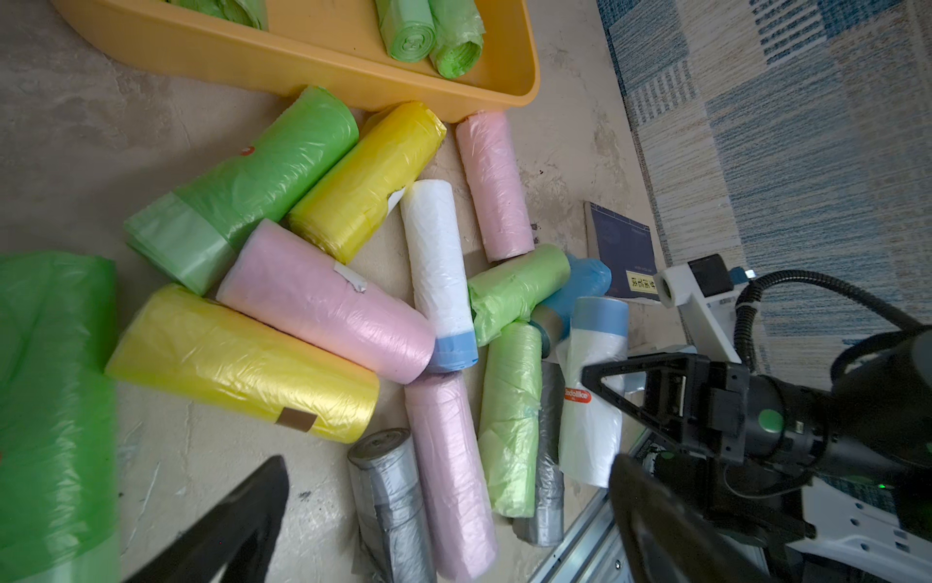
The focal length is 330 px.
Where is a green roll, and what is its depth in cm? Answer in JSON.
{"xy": [192, 229], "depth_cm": 16.7}
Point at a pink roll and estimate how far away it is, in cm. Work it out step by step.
Pixel: (286, 284)
Endpoints: (238, 258), (431, 354)
Span in the image = sqrt((431 - 238)^2 + (354 - 258)^2) = 216 px
Physical span ≈ 12.6 cm
Distance from the camera = focal length * physical span / span in the image = 330 * 12.6 / 216 = 19.2 cm
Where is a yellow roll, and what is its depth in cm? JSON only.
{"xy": [192, 349], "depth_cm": 15.5}
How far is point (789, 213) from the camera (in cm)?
51.1
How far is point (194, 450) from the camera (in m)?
0.183
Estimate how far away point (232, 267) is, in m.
0.174
